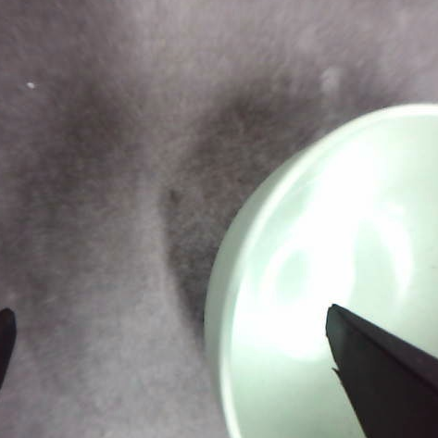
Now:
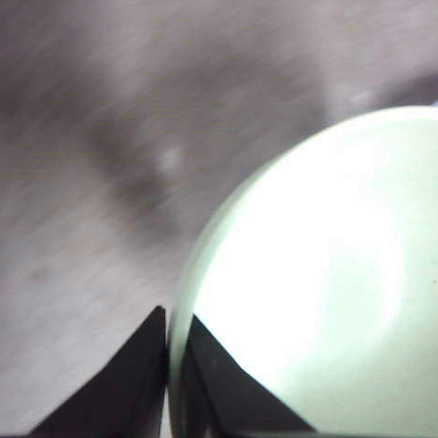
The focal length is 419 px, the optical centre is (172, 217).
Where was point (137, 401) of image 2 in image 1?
on the gripper
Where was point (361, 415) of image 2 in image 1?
out of view
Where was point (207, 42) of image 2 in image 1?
out of view
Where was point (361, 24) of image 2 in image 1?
out of view
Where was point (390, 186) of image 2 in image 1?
out of view
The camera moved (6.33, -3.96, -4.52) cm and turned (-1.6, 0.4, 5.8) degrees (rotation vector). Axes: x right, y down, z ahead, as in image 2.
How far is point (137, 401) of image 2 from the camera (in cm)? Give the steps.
In image 1: it moves with the camera, so can't triangulate
Estimated depth ≈ 7.6 cm
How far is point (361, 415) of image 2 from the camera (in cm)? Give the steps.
In image 1: out of view, so can't triangulate
Estimated depth ≈ 16.0 cm
